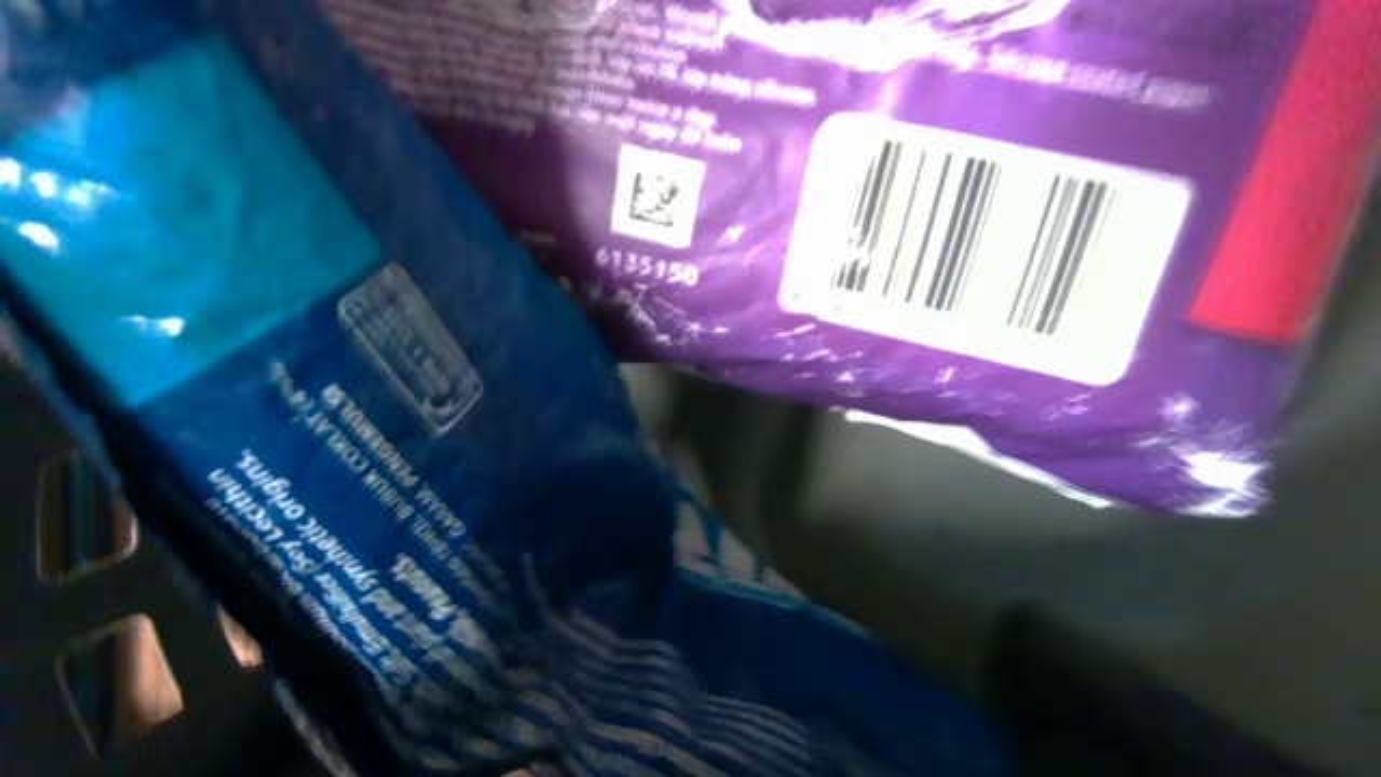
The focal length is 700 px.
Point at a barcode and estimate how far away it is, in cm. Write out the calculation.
Pixel: (980, 247)
Edges: (801, 205), (1155, 286)
Span in pixels = sqrt((1155 - 801)^2 + (286 - 205)^2) = 363 px
Actual span ≈ 3.3 cm
Distance = focal length * actual span / span in pixels = 700 * 3.3 / 363 = 6.4 cm
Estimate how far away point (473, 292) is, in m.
0.07
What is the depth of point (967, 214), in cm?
6.5
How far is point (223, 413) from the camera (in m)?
0.05
